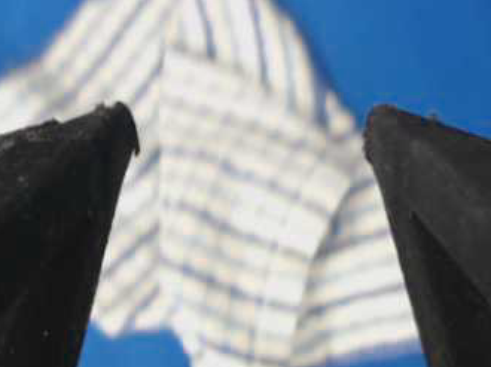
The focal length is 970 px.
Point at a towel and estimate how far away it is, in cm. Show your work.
Location: (238, 171)
Edge pixels: (60, 33), (348, 362)
Apparent span = √((348 - 60)² + (362 - 33)²) = 437 px
Physical span ≈ 21.5 cm
Depth = focal length · physical span / apparent span = 970 · 21.5 / 437 = 47.7 cm
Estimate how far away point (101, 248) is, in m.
0.137
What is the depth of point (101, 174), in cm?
13.5
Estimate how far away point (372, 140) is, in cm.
15.1
